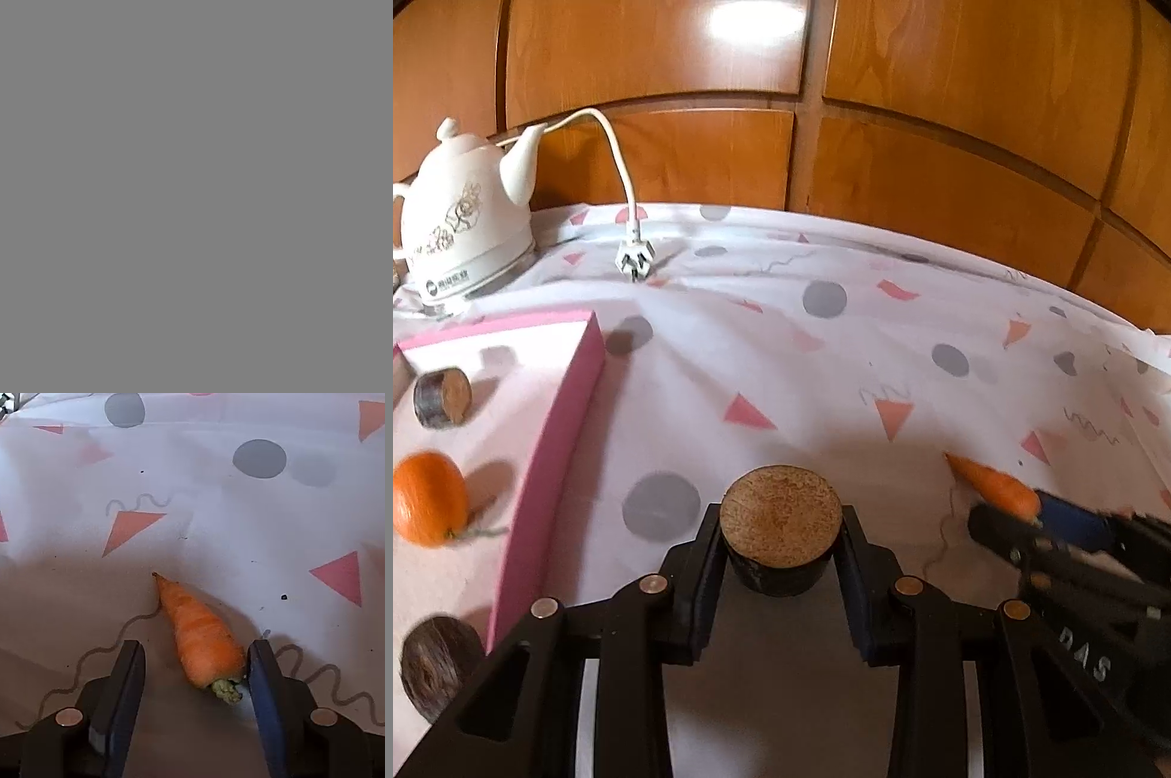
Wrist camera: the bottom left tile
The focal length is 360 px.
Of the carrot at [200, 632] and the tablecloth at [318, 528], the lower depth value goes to the carrot.
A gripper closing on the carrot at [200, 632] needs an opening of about 20 millimeters.
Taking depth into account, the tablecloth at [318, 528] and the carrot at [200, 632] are 81 millimeters apart.
